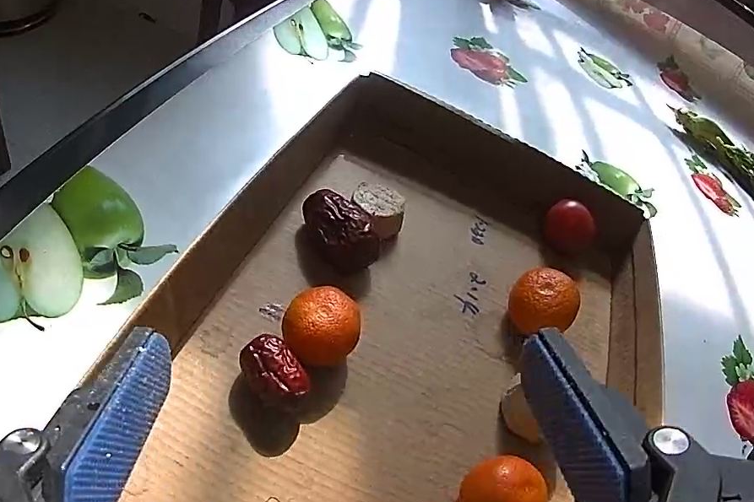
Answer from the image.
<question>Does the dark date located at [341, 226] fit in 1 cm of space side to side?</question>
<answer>no</answer>
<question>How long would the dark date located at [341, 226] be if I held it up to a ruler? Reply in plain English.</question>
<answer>Best guess, 4.1 cm.</answer>
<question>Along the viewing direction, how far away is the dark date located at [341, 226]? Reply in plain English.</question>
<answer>The dark date located at [341, 226] sits about 23.3 cm away.</answer>
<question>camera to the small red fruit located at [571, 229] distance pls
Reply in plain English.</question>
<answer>Approximately 28.1 cm.</answer>
